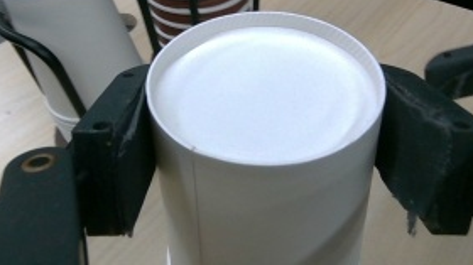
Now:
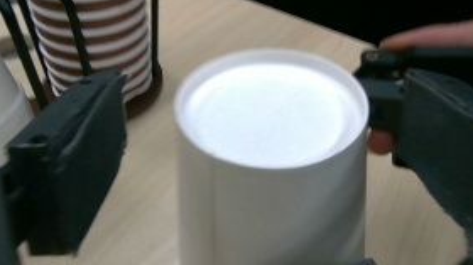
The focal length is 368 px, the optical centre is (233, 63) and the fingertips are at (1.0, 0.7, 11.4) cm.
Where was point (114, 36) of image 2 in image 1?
[219, 12]
